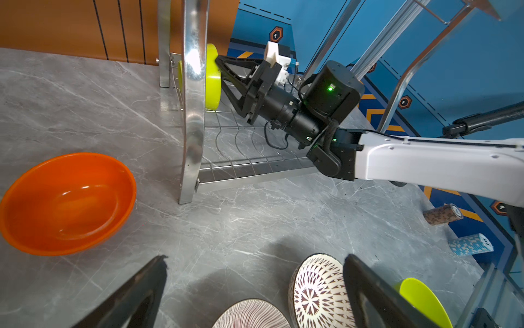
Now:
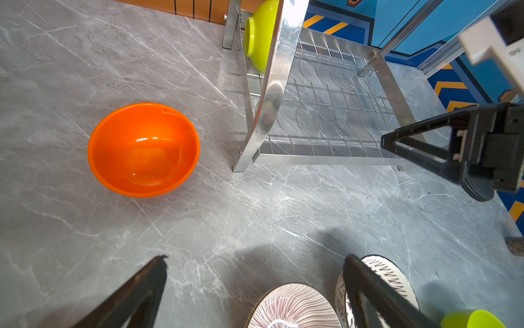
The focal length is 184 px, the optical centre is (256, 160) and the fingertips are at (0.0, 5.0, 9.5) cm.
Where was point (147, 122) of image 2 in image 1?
[75, 172]
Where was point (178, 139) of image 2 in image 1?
[113, 184]
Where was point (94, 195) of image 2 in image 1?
[11, 265]
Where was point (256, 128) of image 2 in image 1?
[186, 161]
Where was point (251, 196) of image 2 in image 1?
[201, 225]
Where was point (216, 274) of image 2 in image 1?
[168, 315]
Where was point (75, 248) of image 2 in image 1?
out of view
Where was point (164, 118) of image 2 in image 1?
[95, 165]
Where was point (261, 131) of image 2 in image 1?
[192, 163]
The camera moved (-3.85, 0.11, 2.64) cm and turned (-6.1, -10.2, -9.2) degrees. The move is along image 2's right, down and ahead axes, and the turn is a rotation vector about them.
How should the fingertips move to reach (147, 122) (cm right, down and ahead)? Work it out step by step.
Match in image 1: (75, 172)
Lens distortion: small
Without the rotation = (75, 172) rotated by (6.1, 10.2, 9.2) degrees = (131, 129)
Disparity in x = 131 - 147 = -16 px
Pixels from centre = 131 - 256 = -125 px
Depth = (focal length * move right - pixels from centre * move ahead) / disparity = (184 * (-3.85) - (-125) * 2.64) / (-16) = (-708.4 - (-330)) / (-16) = -378.4 / (-16) = 23.6 cm
Right of the camera ~ -14.0 cm
Down from the camera ~ -4.7 cm
From the fingertips = (right, down, depth) - fingertips = (-14.0, -4.7, 23.6) - (0.0, 5.0, 9.5) = (-14.0, -9.7, 14.1) cm
Is that point where the fingertips would close? no
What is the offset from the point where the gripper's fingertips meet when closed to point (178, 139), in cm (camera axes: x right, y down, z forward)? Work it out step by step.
Match in image 1: (113, 184)
Lens distortion: small
Without the rotation = (113, 184) rotated by (6.1, 10.2, 9.2) degrees = (159, 145)
Disparity in x = 159 - 178 = -19 px
Pixels from centre = 159 - 256 = -97 px
Depth = (focal length * move right - pixels from centre * move ahead) / disparity = (184 * (-3.85) - (-97) * 2.64) / (-19) = (-708.4 - (-256.08)) / (-19) = -452.32 / (-19) = 23.8 cm
Right of the camera = (x - centre x) * depth / focal length = (178 - 256) * 23.8 / 184 = -10.1 cm
Down from the camera = (y - centre y) * depth / focal length = (139 - 160) * 23.8 / 184 = -2.7 cm
From the fingertips = (right, down, depth) - fingertips = (-10.1, -2.7, 23.8) - (0.0, 5.0, 9.5) = (-10.1, -7.7, 14.3) cm
Is that point where the fingertips would close? no
